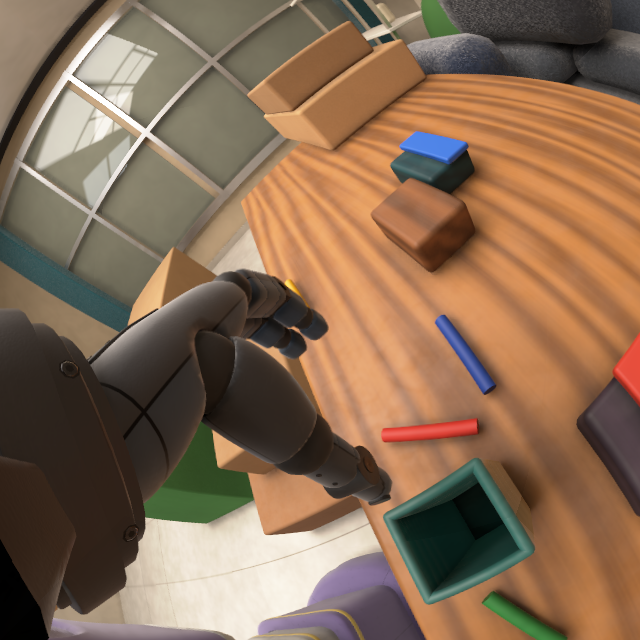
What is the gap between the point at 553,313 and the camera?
0.748 feet

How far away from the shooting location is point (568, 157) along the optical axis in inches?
10.44

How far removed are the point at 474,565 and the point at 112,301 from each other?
3651 mm

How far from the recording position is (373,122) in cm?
68.5

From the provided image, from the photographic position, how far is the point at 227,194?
104.40 inches

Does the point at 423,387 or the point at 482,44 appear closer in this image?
the point at 423,387

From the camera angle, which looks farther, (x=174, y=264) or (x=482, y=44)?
(x=174, y=264)

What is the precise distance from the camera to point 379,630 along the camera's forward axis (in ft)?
1.335

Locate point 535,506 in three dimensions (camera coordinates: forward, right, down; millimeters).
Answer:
(163, 186, 161)

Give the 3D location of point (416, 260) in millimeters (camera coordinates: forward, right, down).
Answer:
(359, 126, -78)

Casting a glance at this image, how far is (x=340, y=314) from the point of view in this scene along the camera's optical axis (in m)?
0.424

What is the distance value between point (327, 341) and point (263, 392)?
1.132 feet

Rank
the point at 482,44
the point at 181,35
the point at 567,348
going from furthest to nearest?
the point at 181,35 > the point at 482,44 > the point at 567,348

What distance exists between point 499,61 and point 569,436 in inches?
41.48

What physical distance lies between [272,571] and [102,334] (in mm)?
3576

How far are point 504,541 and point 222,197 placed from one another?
3109 millimetres

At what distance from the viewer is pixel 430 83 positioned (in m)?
0.614

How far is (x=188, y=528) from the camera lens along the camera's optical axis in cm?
150.3

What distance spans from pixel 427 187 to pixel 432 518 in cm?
36.9

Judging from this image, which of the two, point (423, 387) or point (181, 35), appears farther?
point (181, 35)

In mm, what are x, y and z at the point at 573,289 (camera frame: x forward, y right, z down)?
(220, 265, -32)

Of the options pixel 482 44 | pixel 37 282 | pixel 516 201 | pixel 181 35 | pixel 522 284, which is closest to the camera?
pixel 522 284

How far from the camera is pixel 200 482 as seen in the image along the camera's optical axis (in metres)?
1.110
